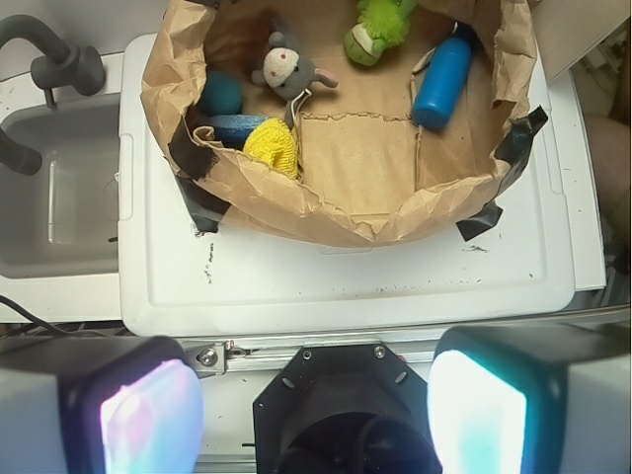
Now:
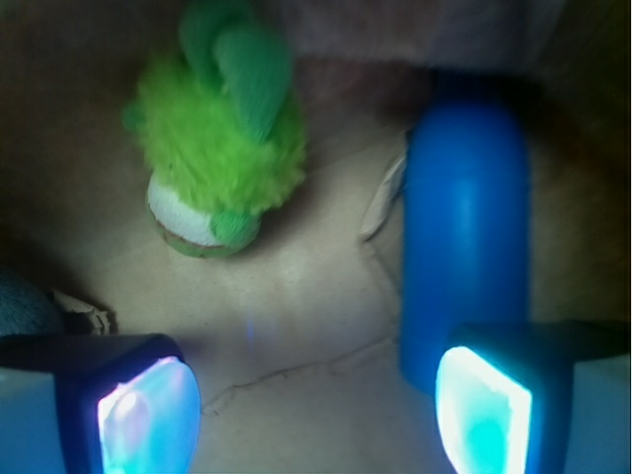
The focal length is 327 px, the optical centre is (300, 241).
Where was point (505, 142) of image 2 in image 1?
[466, 51]
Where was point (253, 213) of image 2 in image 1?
[388, 41]
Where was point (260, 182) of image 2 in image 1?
[395, 32]
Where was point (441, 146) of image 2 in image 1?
[448, 47]
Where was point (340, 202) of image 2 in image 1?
[407, 66]
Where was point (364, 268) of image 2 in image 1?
[408, 90]
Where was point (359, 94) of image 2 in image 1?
[427, 32]
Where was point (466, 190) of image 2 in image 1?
[450, 58]
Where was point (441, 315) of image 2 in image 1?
[432, 87]
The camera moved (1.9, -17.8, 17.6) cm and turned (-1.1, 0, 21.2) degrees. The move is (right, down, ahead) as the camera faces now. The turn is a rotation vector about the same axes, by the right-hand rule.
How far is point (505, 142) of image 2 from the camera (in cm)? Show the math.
In image 1: (466, 51)
Lens distortion: too large to triangulate
Estimated depth ≈ 8.1 cm
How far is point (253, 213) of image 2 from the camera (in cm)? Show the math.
In image 1: (388, 41)
Lens distortion: too large to triangulate
Estimated depth ≈ 8.4 cm
